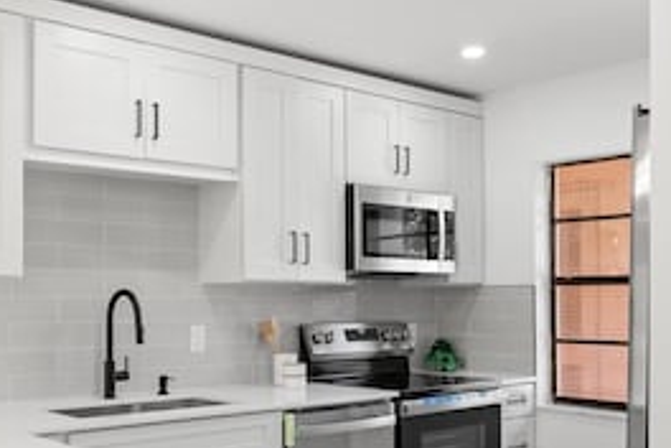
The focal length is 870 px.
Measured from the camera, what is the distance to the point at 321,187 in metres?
4.21

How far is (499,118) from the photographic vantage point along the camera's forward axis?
517 cm

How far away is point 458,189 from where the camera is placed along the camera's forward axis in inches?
198

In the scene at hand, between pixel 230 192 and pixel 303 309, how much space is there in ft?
2.94

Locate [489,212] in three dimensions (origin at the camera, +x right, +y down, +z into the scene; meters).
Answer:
(0.85, -0.05, 5.17)

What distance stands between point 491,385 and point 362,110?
5.00 ft

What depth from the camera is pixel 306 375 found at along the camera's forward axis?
13.7 ft

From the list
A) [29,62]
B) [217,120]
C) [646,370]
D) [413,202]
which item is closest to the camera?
[646,370]

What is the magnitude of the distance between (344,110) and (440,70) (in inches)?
22.9

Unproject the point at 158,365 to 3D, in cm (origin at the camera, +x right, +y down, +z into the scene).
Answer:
(-79, 63, 381)

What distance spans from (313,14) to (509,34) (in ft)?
3.07

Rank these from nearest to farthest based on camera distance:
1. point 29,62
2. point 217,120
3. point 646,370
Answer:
1. point 646,370
2. point 29,62
3. point 217,120

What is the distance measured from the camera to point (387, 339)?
4.87 meters

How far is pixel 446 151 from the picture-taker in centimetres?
496

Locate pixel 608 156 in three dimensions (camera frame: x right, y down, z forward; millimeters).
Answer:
(1342, -318, 4689)

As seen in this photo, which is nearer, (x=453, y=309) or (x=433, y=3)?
(x=433, y=3)

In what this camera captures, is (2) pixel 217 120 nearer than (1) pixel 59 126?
No

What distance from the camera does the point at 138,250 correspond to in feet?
12.5

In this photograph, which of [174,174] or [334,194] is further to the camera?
[334,194]

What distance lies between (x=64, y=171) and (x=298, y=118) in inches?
45.3

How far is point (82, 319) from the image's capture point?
11.7 ft

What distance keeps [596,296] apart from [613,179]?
607 mm

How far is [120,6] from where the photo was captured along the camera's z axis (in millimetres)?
3443
